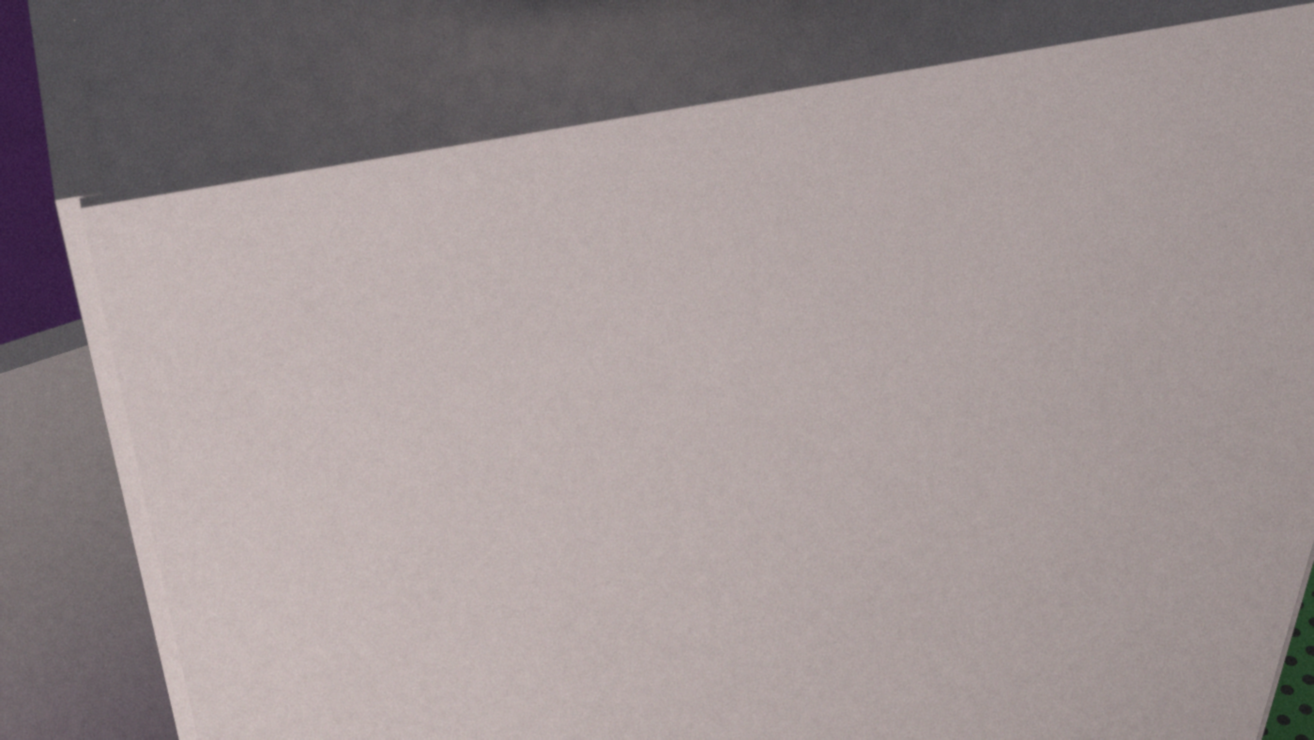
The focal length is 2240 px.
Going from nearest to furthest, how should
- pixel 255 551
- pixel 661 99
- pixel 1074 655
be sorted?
pixel 661 99 < pixel 255 551 < pixel 1074 655

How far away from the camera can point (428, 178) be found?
1.618ft

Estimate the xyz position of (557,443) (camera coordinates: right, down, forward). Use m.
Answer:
(-0.025, 0.018, 0.558)

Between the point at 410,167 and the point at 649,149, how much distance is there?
5.4 centimetres

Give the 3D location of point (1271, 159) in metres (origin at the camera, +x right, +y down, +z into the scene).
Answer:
(0.154, -0.053, 0.562)

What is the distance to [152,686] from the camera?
1.249 metres

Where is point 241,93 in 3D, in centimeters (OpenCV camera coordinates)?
(-9.3, -6.2, 50.4)

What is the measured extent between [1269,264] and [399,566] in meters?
0.240

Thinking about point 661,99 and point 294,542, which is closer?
point 661,99

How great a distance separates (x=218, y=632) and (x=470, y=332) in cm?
11.0

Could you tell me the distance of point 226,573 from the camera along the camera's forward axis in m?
0.557

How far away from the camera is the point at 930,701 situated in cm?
67.4

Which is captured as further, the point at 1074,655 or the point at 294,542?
the point at 1074,655

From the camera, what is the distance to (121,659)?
4.016ft

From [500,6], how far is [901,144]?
100mm

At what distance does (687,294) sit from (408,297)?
0.068m

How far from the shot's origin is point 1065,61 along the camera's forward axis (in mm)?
522

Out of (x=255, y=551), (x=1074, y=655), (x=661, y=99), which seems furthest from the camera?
(x=1074, y=655)

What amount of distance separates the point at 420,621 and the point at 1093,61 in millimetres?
224

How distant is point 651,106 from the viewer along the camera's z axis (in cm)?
50.0

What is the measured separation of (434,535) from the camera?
0.568 meters

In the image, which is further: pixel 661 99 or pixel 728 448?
pixel 728 448

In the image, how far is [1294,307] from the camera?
1.973ft
